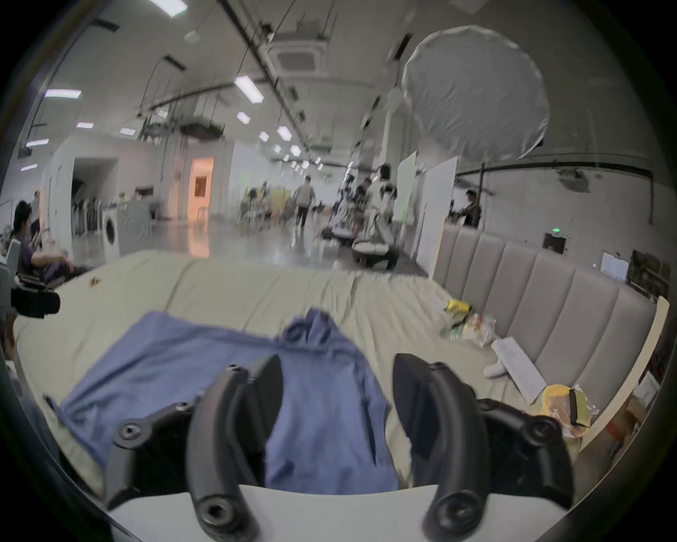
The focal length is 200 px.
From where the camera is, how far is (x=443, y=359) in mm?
466

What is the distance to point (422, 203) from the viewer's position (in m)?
3.353

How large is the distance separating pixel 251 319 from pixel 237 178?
7.281 metres

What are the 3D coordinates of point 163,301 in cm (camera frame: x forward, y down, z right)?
(50.6, 10.3, -60.1)

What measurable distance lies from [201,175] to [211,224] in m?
2.249

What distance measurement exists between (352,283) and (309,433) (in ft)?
2.329

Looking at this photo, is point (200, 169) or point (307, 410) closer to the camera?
point (307, 410)

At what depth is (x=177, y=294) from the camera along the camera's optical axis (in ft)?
1.888

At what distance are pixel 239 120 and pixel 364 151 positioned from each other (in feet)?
16.086

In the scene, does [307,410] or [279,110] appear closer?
[307,410]

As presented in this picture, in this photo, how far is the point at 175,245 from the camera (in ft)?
10.305

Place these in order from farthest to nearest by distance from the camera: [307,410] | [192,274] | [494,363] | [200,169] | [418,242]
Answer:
[200,169], [418,242], [192,274], [494,363], [307,410]

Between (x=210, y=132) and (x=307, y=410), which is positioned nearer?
(x=307, y=410)

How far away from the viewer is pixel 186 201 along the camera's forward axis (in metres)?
5.578

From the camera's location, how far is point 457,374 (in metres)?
0.412

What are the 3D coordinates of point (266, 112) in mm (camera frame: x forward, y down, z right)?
(5317, -5609, -2577)

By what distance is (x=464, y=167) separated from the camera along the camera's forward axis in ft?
22.076

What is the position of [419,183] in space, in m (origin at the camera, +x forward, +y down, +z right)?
(3.615, -1.784, 1.625)

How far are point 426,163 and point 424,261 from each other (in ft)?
14.570

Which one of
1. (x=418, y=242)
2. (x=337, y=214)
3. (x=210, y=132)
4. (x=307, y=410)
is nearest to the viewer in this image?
(x=307, y=410)

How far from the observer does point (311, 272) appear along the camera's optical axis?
1004 millimetres

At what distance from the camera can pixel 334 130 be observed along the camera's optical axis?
6.460 metres

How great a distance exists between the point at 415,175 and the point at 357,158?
12.776 feet
